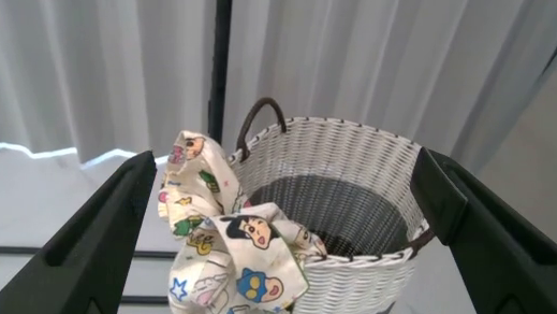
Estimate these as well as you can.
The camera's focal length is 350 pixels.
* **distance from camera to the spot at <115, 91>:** 46.1 in.
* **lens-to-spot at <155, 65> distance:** 44.5 in.
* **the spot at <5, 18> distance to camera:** 39.3 in.
